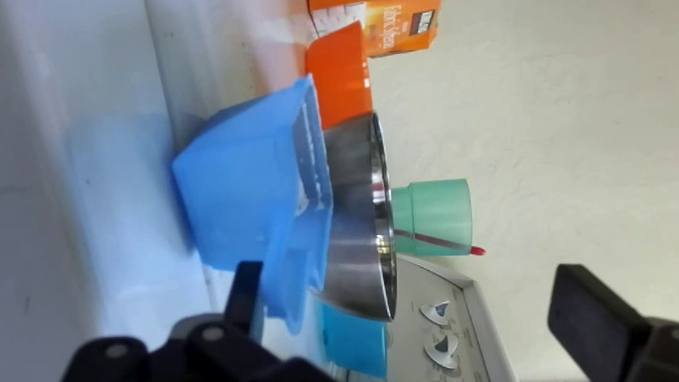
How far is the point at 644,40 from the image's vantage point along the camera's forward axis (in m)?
0.784

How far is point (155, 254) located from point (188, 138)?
55mm

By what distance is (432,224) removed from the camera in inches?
22.61

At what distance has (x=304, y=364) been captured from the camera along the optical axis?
0.313 ft

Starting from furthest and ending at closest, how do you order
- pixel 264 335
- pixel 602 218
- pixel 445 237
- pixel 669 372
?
pixel 602 218, pixel 445 237, pixel 264 335, pixel 669 372

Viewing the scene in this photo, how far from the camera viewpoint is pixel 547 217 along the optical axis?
850mm

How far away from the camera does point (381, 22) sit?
1.818 ft

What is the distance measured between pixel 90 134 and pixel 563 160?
0.795m

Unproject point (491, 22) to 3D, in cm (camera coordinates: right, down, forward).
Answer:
(21.1, -23.6, 78.9)

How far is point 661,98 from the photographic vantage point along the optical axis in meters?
0.801

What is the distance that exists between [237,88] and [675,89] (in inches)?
29.32

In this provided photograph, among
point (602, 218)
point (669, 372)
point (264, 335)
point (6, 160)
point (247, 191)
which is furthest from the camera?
point (602, 218)

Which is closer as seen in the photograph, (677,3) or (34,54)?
(34,54)

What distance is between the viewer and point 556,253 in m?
0.862

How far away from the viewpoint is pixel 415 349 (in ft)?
1.841

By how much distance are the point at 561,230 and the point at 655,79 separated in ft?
0.801

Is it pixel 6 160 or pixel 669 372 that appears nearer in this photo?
pixel 669 372

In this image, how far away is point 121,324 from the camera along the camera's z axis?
5.63 inches

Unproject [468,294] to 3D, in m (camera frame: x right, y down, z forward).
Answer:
(0.181, 0.148, 0.773)

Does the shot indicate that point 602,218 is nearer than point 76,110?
No

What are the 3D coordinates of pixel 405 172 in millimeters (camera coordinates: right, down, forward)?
(101, -28, 846)

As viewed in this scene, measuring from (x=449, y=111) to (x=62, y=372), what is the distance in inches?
29.37

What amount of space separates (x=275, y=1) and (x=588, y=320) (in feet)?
1.003
